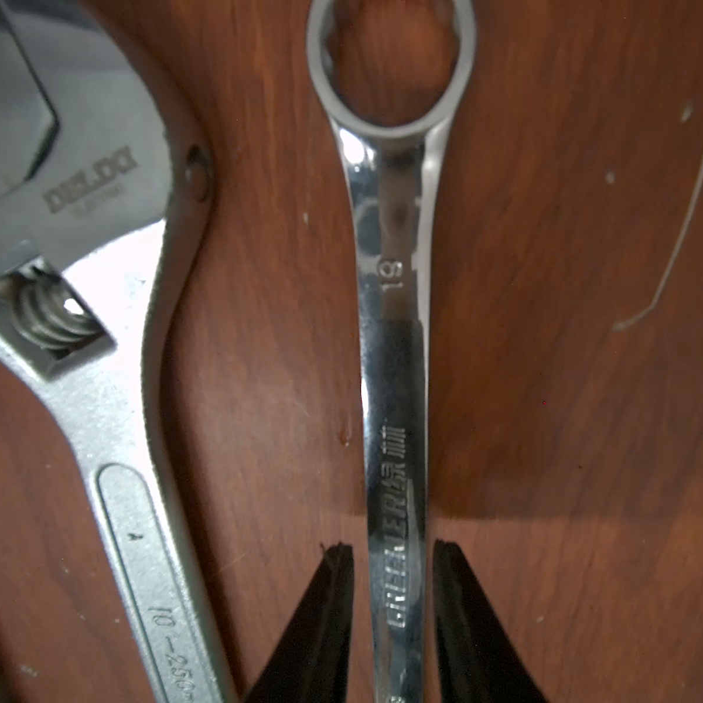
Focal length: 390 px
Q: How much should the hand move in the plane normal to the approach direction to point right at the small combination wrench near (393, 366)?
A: Move the gripper 0.1 in to the left and 1.9 in up.
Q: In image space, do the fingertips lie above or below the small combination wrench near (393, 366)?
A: In the image, the fingertips are below the small combination wrench near (393, 366).
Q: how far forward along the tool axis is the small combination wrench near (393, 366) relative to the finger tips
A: Something like 0.3 in.
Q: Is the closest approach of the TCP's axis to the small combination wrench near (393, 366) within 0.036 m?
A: no
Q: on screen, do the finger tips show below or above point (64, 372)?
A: In the picture, the finger tips are below point (64, 372).
